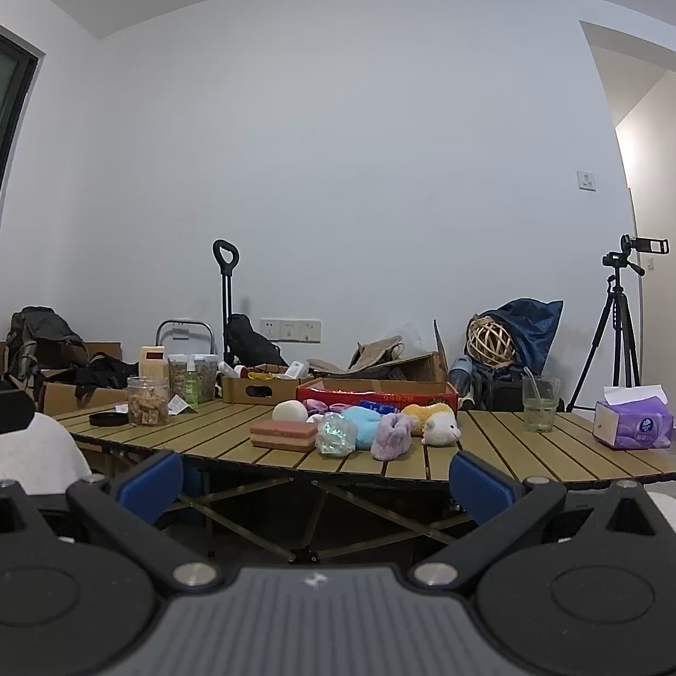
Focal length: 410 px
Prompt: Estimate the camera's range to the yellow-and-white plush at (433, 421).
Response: 25.5 inches

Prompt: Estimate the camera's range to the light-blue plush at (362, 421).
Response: 25.7 inches

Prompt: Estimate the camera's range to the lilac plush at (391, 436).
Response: 22.4 inches

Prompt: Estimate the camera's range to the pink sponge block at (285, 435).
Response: 24.6 inches

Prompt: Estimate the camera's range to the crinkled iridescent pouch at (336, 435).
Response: 23.0 inches

